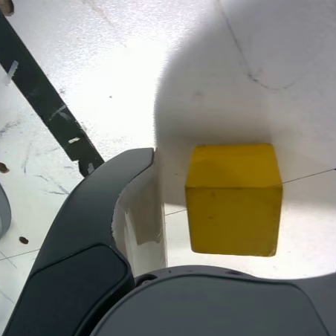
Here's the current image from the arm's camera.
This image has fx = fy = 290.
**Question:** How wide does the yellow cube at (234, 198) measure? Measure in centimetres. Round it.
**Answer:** 4 cm.

